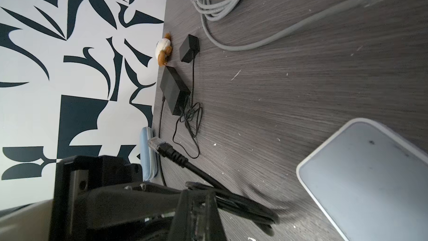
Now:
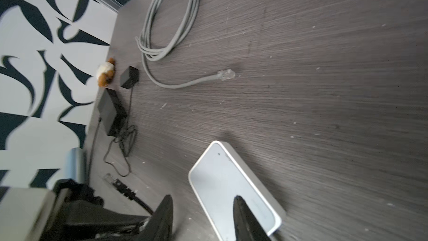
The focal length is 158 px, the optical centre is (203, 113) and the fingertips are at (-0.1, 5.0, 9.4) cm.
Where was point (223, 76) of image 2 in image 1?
out of view
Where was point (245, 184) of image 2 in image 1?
out of view
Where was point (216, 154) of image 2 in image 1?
[364, 142]
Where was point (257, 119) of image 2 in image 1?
out of view
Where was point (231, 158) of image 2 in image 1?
[409, 151]
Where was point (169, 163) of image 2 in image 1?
[251, 148]
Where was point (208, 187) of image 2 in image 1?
[350, 197]
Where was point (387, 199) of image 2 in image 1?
out of view
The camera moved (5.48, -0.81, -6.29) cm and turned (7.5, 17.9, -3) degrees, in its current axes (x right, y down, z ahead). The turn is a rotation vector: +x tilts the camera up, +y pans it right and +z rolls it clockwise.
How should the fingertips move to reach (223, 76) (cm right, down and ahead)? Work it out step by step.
Same point in image 1: out of view, so can't triangulate
Estimated depth: about 21.0 cm
Right of the camera: about 2.6 cm
Down from the camera: about -4.6 cm
From the fingertips = (right, down, depth) - fingertips = (2.6, -4.6, 21.0) - (-0.1, 5.0, 9.4) = (2.7, -9.6, 11.6) cm
Between the fingers? no
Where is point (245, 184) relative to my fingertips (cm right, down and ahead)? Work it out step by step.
Same point in image 1: out of view, so can't triangulate
Estimated depth: about 16.6 cm
Right of the camera: about 4.4 cm
Down from the camera: about 7.1 cm
From the fingertips = (right, down, depth) - fingertips = (4.4, 7.1, 16.6) - (-0.1, 5.0, 9.4) = (4.5, 2.1, 7.2) cm
Between the fingers? no
